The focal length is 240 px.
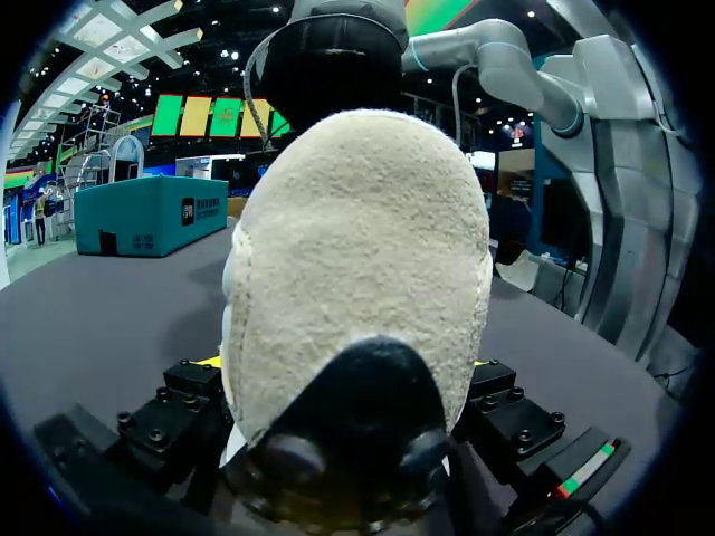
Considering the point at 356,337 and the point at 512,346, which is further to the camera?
the point at 512,346

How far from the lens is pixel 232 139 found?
381.4 cm

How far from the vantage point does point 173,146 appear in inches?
134.58

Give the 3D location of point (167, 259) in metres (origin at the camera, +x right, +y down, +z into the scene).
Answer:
(-0.302, -0.013, 0.306)

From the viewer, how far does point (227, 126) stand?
3687mm

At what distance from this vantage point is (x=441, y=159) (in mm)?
54

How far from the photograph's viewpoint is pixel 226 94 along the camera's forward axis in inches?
134.38

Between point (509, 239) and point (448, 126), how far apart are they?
6.327 feet

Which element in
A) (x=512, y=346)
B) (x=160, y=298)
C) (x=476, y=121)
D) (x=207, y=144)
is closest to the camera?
(x=512, y=346)

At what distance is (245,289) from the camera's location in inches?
2.03

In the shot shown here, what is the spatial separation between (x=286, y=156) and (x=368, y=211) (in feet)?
0.086

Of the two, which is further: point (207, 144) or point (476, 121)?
point (207, 144)

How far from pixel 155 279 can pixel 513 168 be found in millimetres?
3912

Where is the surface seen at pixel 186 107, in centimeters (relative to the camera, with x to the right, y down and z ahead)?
(-344.5, -335.9, 319.9)

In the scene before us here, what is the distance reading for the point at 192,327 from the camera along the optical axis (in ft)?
0.518

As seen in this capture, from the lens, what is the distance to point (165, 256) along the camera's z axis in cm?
32.2

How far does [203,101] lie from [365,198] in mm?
5619

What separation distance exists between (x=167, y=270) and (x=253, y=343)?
0.320 meters

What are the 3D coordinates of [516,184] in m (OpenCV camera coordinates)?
(2.430, -1.202, 2.661)

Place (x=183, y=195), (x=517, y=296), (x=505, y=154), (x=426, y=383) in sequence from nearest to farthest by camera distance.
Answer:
(x=426, y=383) < (x=517, y=296) < (x=183, y=195) < (x=505, y=154)

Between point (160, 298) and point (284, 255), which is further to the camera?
point (160, 298)

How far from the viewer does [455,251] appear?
0.054 metres

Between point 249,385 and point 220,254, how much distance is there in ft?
1.246
